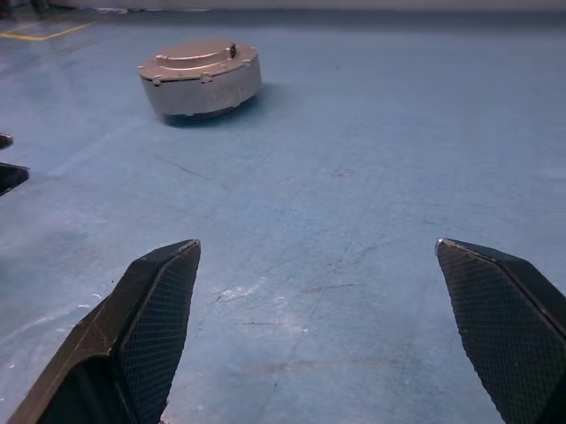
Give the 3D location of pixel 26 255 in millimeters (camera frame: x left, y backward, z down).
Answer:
(138, -189, 23)

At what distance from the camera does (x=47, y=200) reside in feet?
0.76

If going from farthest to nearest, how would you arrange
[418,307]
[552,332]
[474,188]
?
1. [474,188]
2. [418,307]
3. [552,332]

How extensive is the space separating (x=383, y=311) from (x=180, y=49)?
258mm

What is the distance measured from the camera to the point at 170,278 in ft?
0.26

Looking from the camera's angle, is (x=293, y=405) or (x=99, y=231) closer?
(x=293, y=405)

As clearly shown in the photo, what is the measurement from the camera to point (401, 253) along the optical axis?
0.512 ft

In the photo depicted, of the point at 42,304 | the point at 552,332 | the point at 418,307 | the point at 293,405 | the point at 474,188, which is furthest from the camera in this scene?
the point at 474,188

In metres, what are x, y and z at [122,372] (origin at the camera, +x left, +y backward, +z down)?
(0.027, -0.060, 0.028)

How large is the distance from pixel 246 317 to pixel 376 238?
0.07 m

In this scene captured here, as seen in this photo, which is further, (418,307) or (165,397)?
(418,307)

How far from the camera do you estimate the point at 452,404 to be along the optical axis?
0.11 m

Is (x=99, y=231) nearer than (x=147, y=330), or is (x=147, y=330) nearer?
(x=147, y=330)

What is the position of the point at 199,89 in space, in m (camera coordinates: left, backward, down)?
(0.058, -0.257, -0.091)

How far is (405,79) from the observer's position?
313mm

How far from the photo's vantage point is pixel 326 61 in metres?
0.37

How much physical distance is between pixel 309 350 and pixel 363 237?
0.06 m

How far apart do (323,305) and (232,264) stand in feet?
0.16

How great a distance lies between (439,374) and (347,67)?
31.3 cm

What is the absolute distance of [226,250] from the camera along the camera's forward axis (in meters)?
0.17

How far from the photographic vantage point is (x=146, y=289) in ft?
0.23

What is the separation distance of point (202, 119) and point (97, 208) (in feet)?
0.39

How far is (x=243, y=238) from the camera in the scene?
17.7cm
